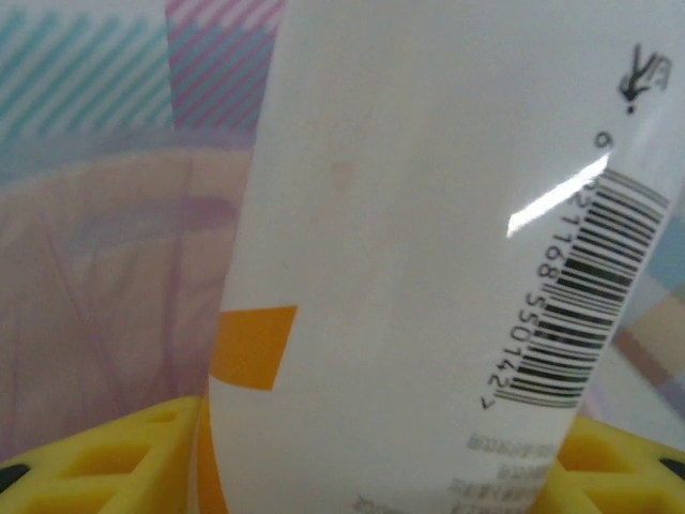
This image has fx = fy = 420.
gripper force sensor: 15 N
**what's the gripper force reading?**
The gripper force reads 15 N.

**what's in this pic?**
A close-up of a white container with a barcode and an orange patch, held between yellow gripper fingers.

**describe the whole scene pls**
A glossy white container fills the middle of the view, with an orange patch on its left side and a barcode on its right. Yellow gripper fingers show at the bottom corners. Behind it are a patterned surface with coloured stripes and what looks like a translucent pinkish item on the left.

**If I'm looking through this camera, how far away is the bottle at 428,246? Tell me briefly.**
Approximately 2.1 inches.

**How far is the spot at 155,226 from where the picture was taken? Tell me briefly.**
Somewhere near 9.0 inches.

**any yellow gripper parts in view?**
Yes, there are yellow gripper parts at the bottom left and bottom right.

